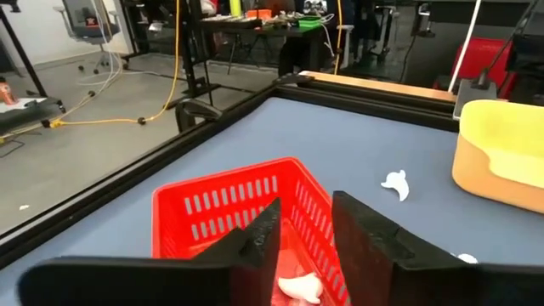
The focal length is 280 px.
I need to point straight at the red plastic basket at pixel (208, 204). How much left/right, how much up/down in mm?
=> 62 to the left, 53 down
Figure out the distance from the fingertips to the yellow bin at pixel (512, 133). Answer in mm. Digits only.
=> 321
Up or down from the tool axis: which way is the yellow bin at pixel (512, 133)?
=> down
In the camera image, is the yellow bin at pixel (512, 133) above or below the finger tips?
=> above
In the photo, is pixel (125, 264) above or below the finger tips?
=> below
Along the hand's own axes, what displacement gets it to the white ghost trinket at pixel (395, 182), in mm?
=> 112 to the right, 65 down, 157 forward
